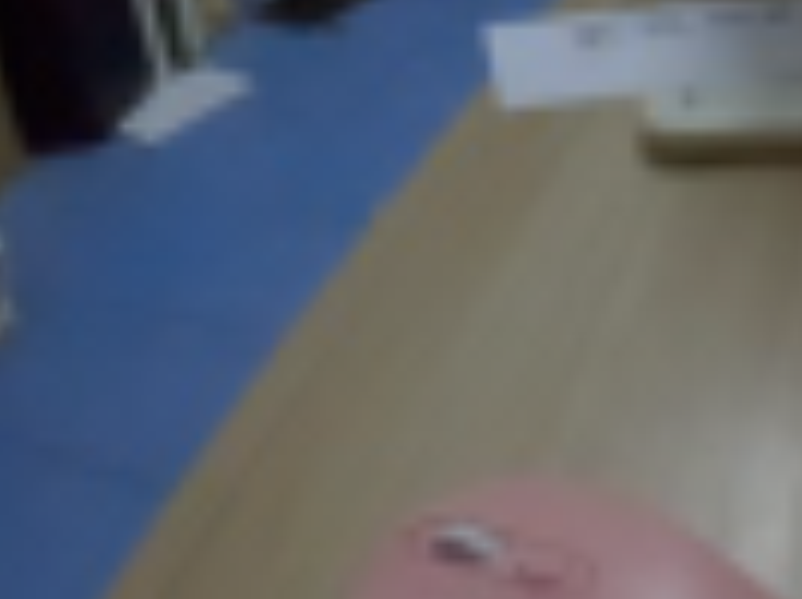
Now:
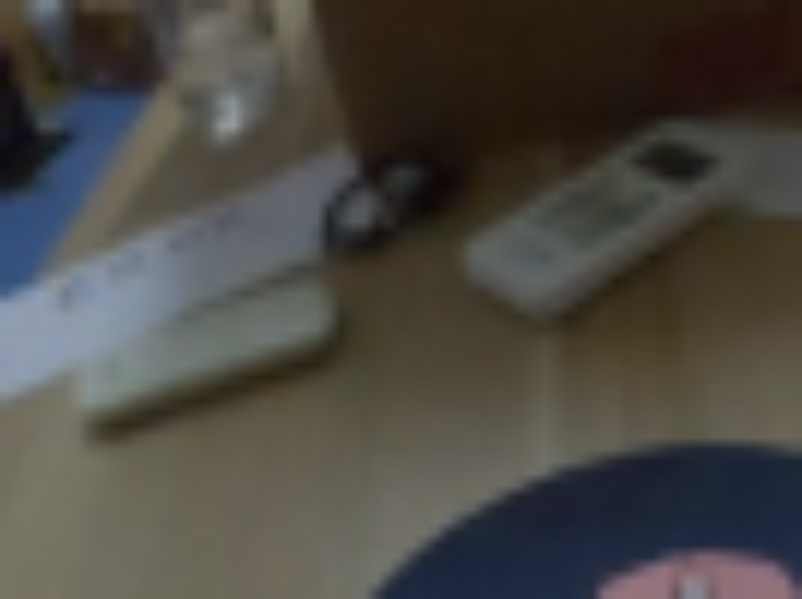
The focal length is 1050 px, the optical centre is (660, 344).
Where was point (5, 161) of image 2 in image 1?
out of view
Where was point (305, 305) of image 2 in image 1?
out of view
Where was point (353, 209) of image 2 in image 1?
out of view
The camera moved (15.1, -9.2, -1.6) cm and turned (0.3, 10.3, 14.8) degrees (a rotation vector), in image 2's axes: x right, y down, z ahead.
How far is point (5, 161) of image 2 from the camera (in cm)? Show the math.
Match in image 1: out of view, so can't triangulate
Estimated depth ≈ 218.2 cm
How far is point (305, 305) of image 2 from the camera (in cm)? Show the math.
Match in image 1: out of view, so can't triangulate
Estimated depth ≈ 42.4 cm
